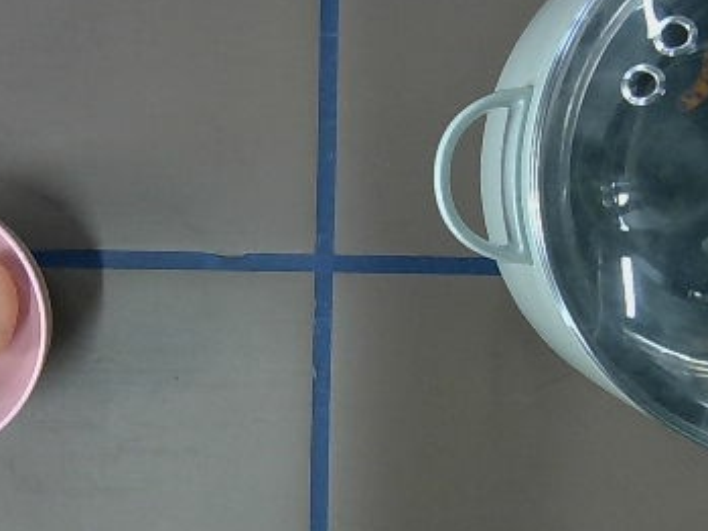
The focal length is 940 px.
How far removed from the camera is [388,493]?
521 mm

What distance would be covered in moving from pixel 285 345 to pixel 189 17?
7.18 inches

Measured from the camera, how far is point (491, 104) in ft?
1.244

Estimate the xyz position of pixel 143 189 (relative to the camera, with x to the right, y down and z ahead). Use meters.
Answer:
(-0.113, -0.041, 0.503)

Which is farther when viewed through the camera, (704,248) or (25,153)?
(25,153)

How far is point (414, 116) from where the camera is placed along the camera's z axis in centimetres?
49.9

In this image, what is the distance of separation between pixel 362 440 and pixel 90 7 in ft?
0.899

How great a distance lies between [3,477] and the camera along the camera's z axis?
52.0cm

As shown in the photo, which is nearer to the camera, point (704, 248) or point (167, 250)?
point (704, 248)

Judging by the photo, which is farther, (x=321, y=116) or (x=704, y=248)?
(x=321, y=116)

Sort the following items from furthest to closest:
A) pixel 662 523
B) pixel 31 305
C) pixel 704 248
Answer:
pixel 662 523, pixel 31 305, pixel 704 248

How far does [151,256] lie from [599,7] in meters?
0.269

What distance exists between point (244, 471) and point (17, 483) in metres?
0.125

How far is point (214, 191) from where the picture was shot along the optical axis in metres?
0.503

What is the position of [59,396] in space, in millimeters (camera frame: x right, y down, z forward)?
(-160, 71, 515)

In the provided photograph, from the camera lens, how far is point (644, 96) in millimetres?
379

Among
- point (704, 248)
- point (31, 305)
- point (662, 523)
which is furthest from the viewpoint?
point (662, 523)

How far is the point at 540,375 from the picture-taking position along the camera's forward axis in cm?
51.4

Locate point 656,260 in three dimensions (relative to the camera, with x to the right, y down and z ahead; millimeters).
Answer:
(148, -3, 458)

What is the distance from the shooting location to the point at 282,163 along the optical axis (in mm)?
501

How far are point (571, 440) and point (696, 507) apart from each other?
0.081 metres

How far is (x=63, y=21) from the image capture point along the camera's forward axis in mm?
493

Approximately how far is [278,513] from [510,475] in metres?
0.129
